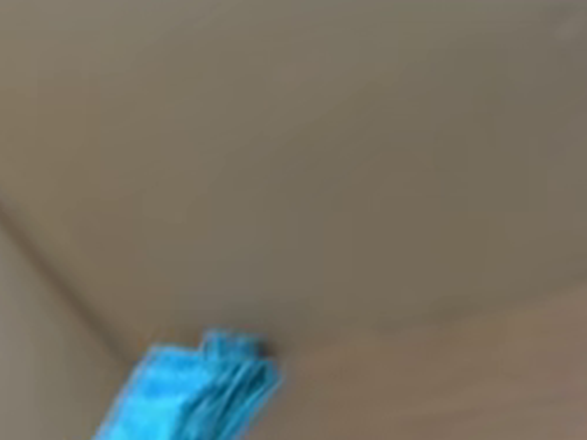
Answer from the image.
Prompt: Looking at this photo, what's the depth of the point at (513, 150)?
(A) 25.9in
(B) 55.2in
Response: A

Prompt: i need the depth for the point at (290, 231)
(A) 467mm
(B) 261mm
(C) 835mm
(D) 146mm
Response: C

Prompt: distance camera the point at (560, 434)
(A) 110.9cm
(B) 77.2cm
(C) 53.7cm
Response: C

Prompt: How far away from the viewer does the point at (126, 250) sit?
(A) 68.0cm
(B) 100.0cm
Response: B

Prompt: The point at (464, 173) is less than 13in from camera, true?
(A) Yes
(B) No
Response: B

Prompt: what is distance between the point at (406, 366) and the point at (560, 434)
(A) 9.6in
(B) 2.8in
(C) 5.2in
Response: A

